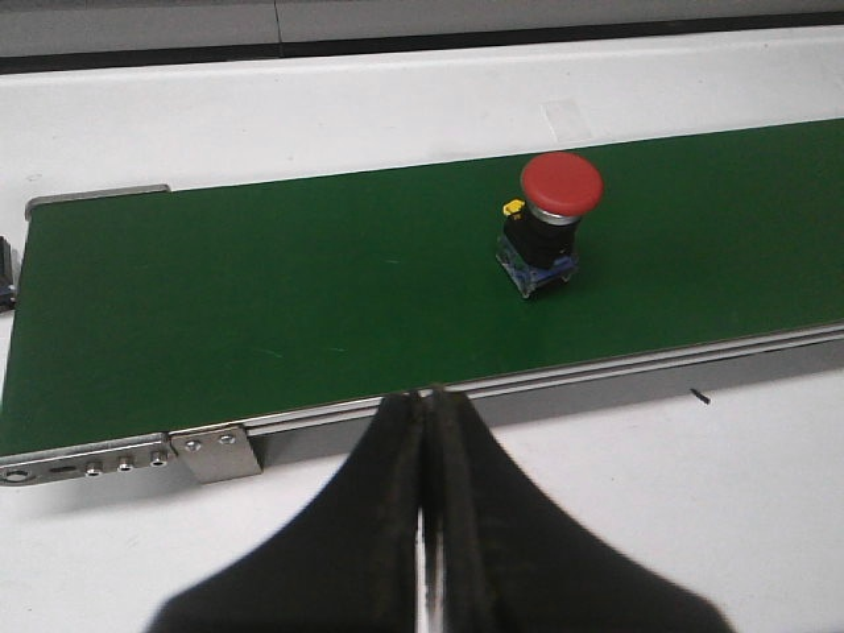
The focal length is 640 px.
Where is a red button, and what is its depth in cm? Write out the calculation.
Location: (561, 181)
Opposite edges: (522, 183), (602, 183)
Size in pixels = 602 - 522 = 80 px
True size ≈ 3.5 cm
Depth = focal length · true size / size in pixels = 640 · 3.5 / 80 = 28.0 cm
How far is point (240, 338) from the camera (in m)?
0.329
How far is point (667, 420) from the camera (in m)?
0.392
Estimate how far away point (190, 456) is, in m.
0.319
